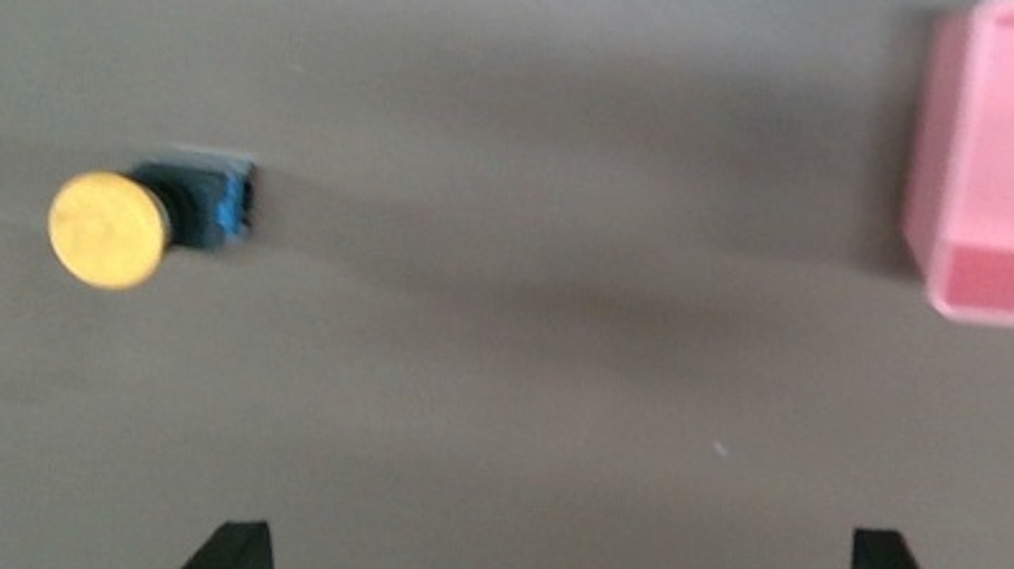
1. Looking at the picture, what's the actual width of the yellow button at (108, 219) (millimeters)?
39
2. Quick one: depth of the yellow button at (108, 219) (millimeters)?
326
